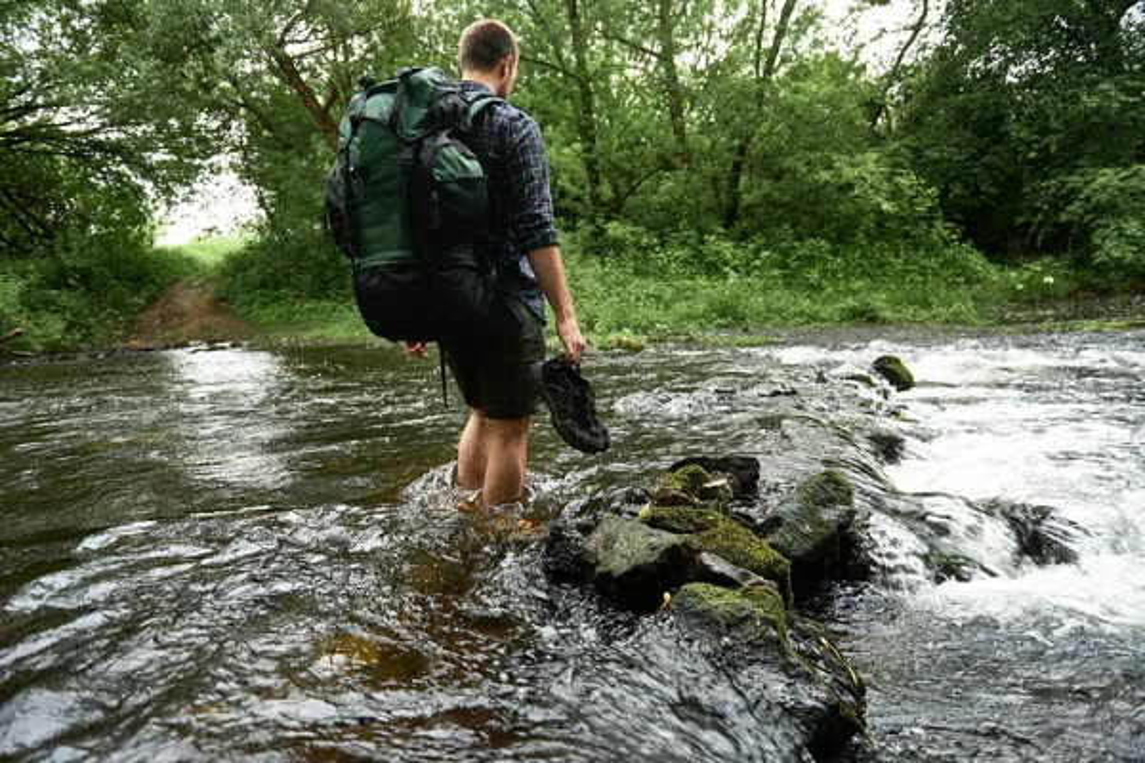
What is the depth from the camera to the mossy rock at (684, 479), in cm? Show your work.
Edge pixels: (664, 474), (709, 481)
Actual size across the line of sight ~ 24.0 cm
Size in the image = sqrt((709 - 664)**2 + (481 - 474)**2) = 46 px
Focal length ~ 720 px
Distance = focal length * actual size / size in the image = 720 * 24.0 / 46 = 375.7 cm
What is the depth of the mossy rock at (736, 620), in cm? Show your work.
Edge pixels: (668, 609), (786, 613)
Actual size across the line of sight ~ 38.1 cm
Size in the image = sqrt((786 - 668)**2 + (613 - 609)**2) = 118 px
Distance = focal length * actual size / size in the image = 720 * 38.1 / 118 = 232.5 cm
